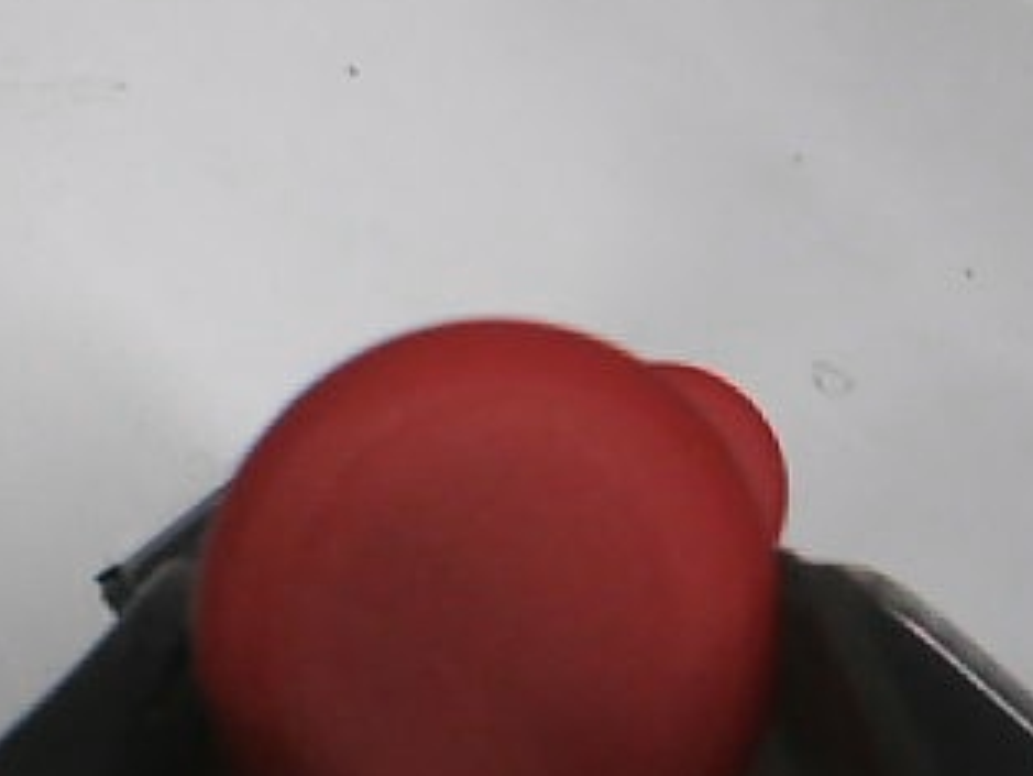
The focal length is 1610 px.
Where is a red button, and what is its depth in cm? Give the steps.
Location: (483, 602)
Edges: (199, 609), (769, 649)
Apparent size = sqrt((769 - 199)^2 + (649 - 609)^2) = 571 px
Physical size: about 3.7 cm
Depth = focal length * physical size / apparent size = 1610 * 3.7 / 571 = 10.4 cm
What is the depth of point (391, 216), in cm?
31.2
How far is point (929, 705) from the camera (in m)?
0.10
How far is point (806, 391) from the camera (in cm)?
32.6
